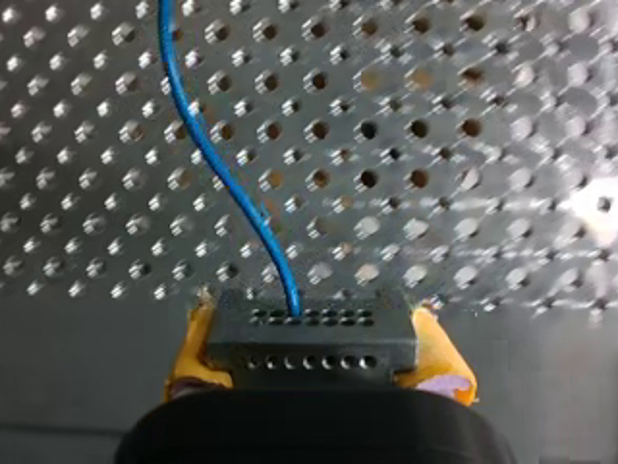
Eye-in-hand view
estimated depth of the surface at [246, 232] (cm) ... 24.7
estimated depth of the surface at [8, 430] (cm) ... 27.5
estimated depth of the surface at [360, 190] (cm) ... 23.8
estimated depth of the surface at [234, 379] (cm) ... 11.4
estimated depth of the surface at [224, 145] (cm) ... 24.4
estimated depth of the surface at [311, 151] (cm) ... 23.9
